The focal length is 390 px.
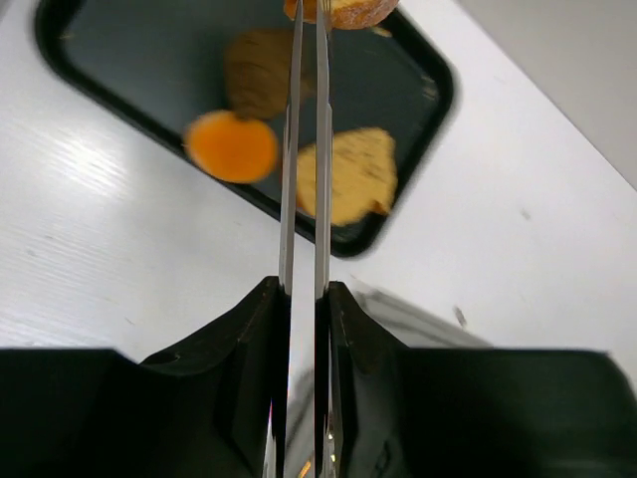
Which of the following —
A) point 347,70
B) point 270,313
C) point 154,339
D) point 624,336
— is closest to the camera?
point 270,313

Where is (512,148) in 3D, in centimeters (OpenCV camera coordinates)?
(24.6, -11.9, 49.3)

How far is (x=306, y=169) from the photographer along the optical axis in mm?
362

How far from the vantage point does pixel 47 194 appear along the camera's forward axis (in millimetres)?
304

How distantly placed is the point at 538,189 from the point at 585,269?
6.97 inches

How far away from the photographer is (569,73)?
18.10 inches

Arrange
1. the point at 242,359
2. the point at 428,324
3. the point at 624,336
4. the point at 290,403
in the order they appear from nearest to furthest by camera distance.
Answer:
the point at 242,359, the point at 290,403, the point at 428,324, the point at 624,336

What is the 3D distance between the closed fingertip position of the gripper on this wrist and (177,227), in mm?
234

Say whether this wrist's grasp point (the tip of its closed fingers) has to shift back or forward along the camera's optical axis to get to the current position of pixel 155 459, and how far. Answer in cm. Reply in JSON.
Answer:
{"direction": "back", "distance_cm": 9.9}

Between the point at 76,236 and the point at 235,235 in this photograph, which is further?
the point at 235,235

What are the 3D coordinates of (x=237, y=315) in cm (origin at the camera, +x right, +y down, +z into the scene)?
(-2.2, 1.9, 10.4)

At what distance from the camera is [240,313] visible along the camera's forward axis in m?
0.106

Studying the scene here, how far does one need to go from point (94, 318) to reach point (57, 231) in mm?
79

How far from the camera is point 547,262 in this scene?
1.842 feet

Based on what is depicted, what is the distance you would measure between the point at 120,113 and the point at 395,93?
0.875 ft

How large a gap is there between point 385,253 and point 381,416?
1.322 ft

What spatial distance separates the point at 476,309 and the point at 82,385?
543 millimetres

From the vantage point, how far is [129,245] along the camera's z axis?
1.099ft

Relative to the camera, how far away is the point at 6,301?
0.305 meters

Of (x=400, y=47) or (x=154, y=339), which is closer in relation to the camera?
(x=154, y=339)

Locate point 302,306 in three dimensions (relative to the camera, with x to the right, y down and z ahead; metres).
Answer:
(-0.017, 0.067, 0.412)

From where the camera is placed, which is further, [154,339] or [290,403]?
[290,403]

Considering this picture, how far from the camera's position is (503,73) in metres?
0.465

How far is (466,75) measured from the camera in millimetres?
445

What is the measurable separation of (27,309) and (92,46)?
21.4 centimetres

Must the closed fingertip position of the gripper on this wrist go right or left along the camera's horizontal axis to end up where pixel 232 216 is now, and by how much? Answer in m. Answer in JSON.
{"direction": "left", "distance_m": 0.075}

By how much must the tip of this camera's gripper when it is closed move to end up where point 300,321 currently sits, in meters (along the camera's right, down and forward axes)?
(-0.013, 0.066, 0.264)
